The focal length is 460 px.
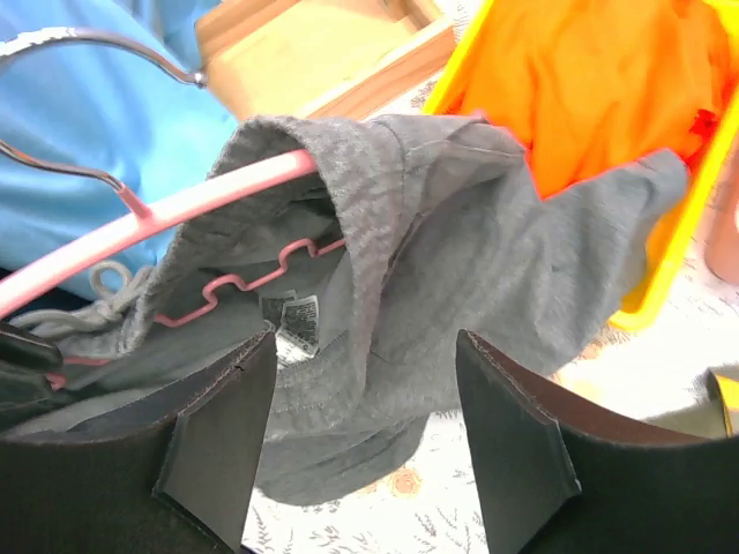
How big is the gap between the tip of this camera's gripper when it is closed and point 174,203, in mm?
87

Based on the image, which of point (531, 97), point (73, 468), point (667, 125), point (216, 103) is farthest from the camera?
point (216, 103)

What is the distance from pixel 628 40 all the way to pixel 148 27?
1.586 feet

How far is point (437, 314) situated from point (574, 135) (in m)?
0.20

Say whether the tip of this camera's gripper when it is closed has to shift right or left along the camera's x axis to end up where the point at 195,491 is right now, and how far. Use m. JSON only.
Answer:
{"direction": "left", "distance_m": 0.030}

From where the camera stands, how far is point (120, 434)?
0.212 ft

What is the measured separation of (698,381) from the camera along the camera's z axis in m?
0.36

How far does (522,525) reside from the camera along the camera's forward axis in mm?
82

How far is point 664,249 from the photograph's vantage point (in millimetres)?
341

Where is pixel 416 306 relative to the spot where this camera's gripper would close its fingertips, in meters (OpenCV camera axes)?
(0.034, -0.002, 0.169)

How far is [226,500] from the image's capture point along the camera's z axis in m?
0.10

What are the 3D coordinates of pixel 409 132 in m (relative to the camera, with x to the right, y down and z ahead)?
(0.018, -0.067, 0.202)

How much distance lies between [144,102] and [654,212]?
0.49 m

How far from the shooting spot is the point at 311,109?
0.48m

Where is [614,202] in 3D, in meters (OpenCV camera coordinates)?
(0.177, -0.057, 0.325)

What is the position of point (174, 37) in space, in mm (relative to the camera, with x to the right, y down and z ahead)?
(-247, -310, 569)

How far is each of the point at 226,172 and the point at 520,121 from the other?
30.2 centimetres

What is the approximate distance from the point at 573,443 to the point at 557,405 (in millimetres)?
23

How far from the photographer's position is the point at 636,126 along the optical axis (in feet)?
1.20

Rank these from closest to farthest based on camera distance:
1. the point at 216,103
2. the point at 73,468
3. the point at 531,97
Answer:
1. the point at 73,468
2. the point at 531,97
3. the point at 216,103

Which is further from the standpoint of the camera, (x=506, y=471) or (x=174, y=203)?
(x=174, y=203)

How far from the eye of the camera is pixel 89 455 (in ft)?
0.17

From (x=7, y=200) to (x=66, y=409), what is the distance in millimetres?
211

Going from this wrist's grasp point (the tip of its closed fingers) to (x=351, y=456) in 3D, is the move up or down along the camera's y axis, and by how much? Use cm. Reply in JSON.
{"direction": "down", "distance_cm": 12.8}

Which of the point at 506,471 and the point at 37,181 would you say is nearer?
the point at 506,471

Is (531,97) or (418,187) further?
(531,97)

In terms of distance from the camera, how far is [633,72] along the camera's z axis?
14.97 inches
